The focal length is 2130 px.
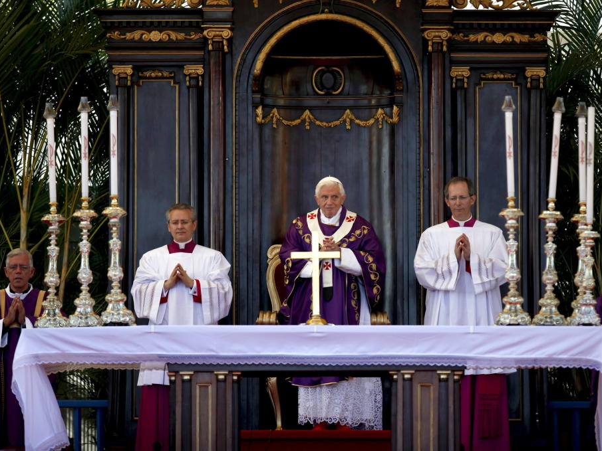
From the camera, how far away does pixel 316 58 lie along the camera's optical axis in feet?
67.5

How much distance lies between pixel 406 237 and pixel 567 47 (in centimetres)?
635

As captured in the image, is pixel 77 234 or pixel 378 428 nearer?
pixel 378 428

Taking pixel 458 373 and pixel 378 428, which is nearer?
pixel 458 373

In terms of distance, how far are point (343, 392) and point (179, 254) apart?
1.84 m

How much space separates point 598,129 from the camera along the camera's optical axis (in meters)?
22.0

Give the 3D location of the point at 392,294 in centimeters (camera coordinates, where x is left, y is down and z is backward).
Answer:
(-85, 64, -1981)

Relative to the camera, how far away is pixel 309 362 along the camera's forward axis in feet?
42.6

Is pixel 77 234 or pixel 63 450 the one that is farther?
pixel 77 234

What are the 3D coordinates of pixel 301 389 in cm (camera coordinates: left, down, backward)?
(0, 141, -1825)

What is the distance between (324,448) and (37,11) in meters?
7.10

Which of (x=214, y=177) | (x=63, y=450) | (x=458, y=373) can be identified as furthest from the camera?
(x=214, y=177)

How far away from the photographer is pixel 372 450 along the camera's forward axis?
16.0 meters

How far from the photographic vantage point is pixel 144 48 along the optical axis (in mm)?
19263

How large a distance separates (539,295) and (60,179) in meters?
6.03

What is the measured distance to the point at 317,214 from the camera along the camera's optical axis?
18.4 m

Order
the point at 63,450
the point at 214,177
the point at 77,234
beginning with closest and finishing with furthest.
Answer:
the point at 63,450 < the point at 214,177 < the point at 77,234

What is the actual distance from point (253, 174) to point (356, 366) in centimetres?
647

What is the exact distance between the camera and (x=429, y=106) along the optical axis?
19.1 m

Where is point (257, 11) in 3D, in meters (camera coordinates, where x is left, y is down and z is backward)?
(0.39, -1.95, -19.37)

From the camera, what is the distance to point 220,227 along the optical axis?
18842mm

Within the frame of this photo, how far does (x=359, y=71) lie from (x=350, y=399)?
390cm

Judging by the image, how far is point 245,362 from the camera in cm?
1298
